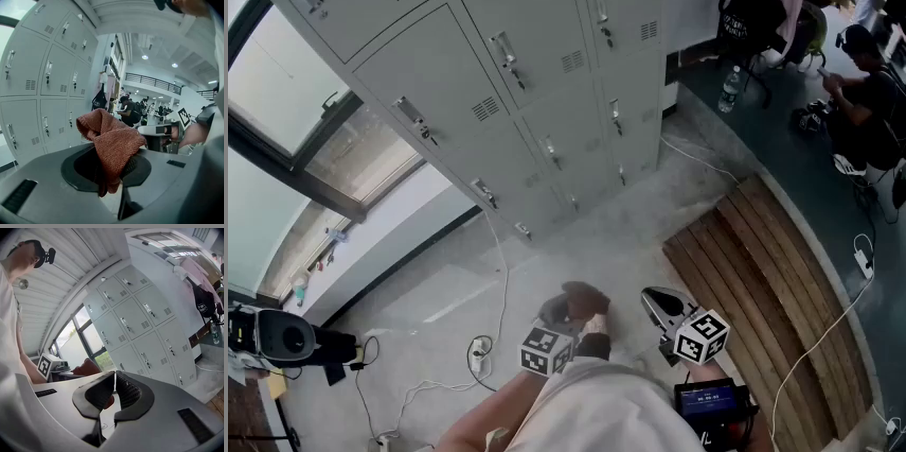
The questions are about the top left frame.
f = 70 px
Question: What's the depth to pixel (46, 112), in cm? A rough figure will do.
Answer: approx. 39 cm

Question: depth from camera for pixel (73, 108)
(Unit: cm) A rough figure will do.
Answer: approx. 70 cm

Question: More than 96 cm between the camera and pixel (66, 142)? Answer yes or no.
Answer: no

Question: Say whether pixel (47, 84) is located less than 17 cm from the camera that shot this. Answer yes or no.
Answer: no

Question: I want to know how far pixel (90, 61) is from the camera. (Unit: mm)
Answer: approx. 736 mm

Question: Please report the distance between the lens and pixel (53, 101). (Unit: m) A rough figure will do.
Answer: approx. 0.43 m

